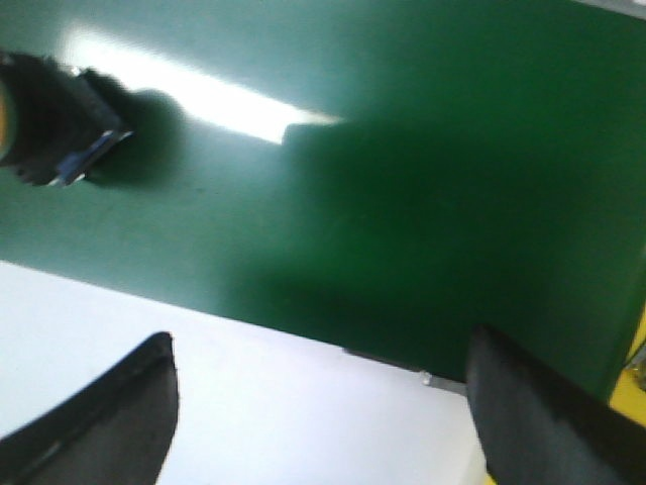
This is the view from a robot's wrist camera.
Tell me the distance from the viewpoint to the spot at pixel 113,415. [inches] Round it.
3 inches
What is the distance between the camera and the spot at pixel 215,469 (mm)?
279 millimeters
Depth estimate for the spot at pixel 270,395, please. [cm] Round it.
27 centimeters
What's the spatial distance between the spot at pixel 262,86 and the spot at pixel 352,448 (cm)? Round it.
20 centimeters
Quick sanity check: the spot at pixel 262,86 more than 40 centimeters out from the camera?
no
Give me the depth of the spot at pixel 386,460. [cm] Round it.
28 centimeters
